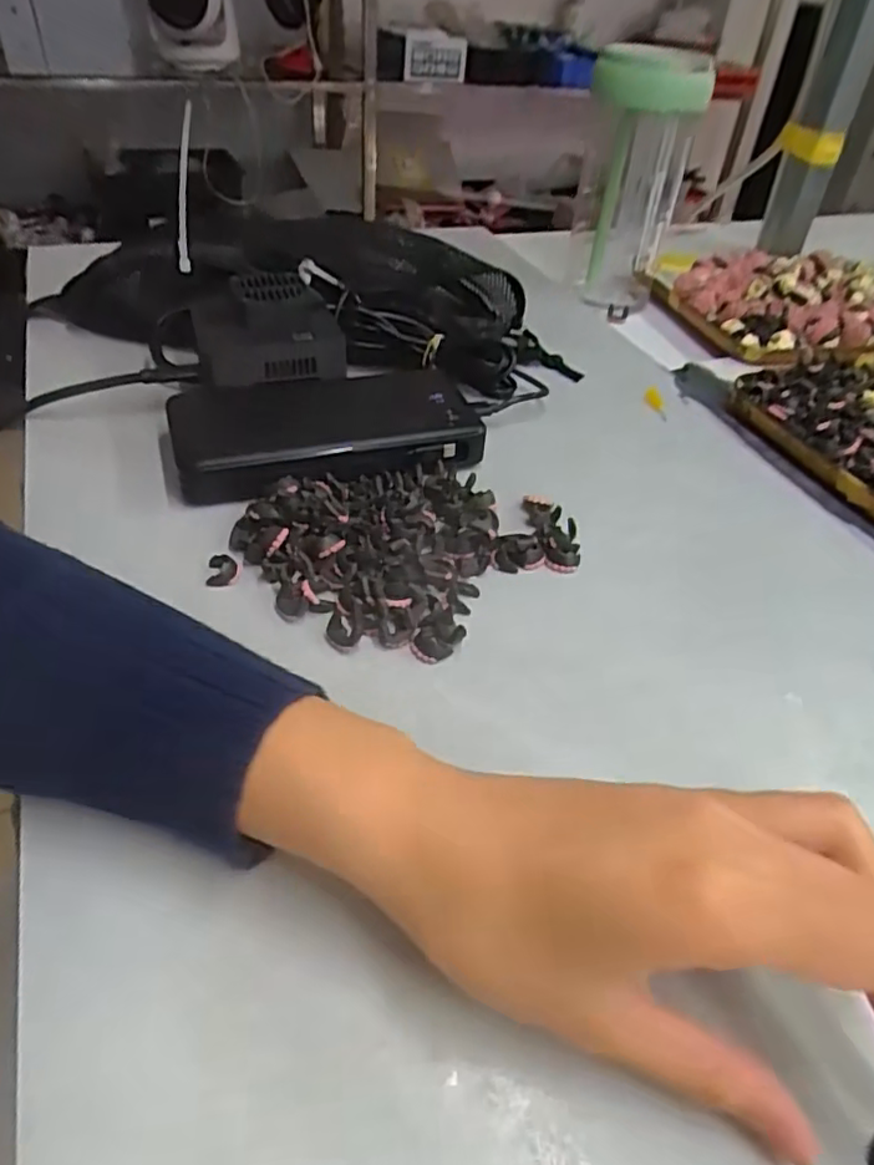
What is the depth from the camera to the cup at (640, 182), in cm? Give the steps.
Edge pixels: (665, 47), (610, 320)
True size across the line of sight ≈ 21.2 cm
Apparent size = √((665 - 610)² + (320 - 47)²) = 278 px
Focal length ≈ 730 px
Depth = focal length × true size / apparent size = 730 × 21.2 / 278 = 55.7 cm
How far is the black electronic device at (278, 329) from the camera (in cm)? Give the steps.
Edge pixels: (193, 329), (341, 330)
True size across the line of sight ≈ 8.5 cm
Apparent size = √((341 - 193)² + (330 - 329)²) = 148 px
Depth = focal length × true size / apparent size = 730 × 8.5 / 148 = 41.9 cm
